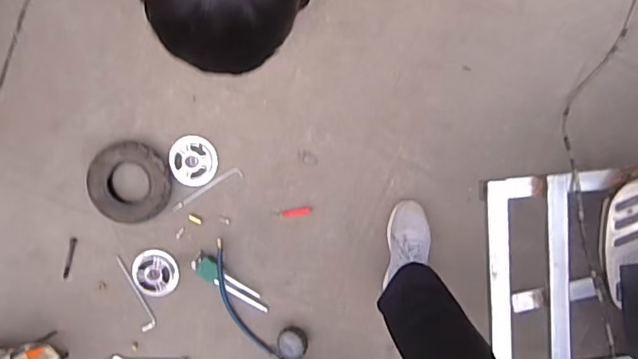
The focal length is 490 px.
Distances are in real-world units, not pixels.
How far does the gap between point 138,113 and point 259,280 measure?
0.488 m

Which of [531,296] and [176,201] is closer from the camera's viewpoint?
[531,296]

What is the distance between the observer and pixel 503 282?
977 mm

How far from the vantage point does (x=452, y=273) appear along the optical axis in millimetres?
1155

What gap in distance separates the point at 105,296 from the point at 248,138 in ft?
1.731

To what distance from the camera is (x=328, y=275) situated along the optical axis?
1176mm

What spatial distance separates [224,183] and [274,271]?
0.240 metres

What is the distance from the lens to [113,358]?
121.7 cm

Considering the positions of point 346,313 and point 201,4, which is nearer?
point 201,4

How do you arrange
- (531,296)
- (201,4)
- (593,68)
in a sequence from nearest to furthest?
(201,4) → (531,296) → (593,68)

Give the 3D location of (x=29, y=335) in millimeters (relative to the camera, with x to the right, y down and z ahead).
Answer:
(-738, 398, 1260)

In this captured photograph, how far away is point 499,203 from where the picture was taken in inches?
37.73

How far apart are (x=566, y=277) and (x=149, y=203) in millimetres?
902

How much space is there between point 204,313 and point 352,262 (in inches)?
14.95

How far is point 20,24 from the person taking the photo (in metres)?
1.131

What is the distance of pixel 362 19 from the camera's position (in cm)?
109.6

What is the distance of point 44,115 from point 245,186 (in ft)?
1.637

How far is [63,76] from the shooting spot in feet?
3.767

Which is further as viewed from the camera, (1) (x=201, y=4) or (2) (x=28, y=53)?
(2) (x=28, y=53)

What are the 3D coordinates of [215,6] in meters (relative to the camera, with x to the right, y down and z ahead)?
(-0.099, -0.165, 0.470)

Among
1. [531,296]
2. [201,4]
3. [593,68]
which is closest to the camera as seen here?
[201,4]

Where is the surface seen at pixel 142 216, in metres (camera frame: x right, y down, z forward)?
(-0.405, 0.084, 1.131)

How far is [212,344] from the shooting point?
1208mm
